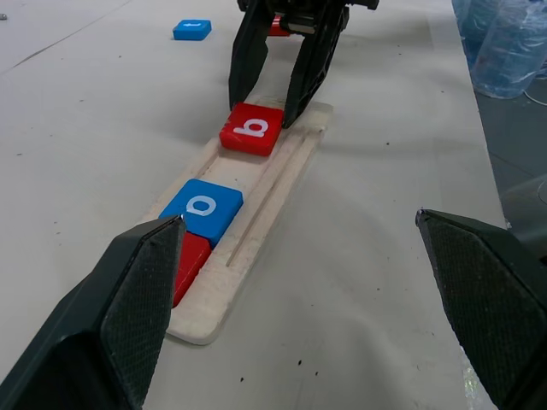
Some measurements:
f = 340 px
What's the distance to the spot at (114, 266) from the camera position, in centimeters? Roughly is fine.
7 centimeters, roughly.
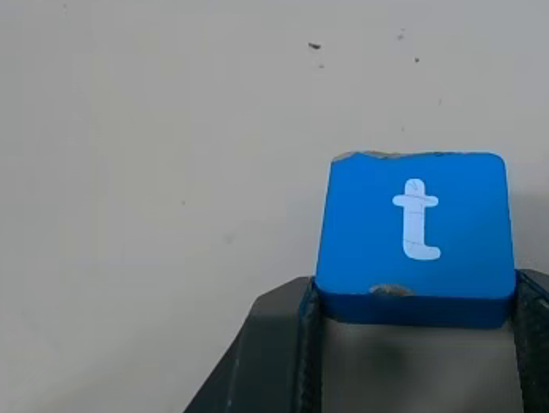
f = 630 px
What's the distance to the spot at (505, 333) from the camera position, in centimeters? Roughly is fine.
10 centimeters, roughly.
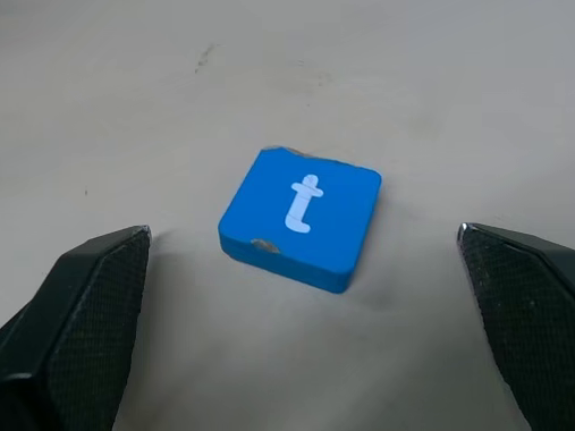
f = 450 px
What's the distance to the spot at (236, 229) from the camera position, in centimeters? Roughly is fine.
10 centimeters, roughly.
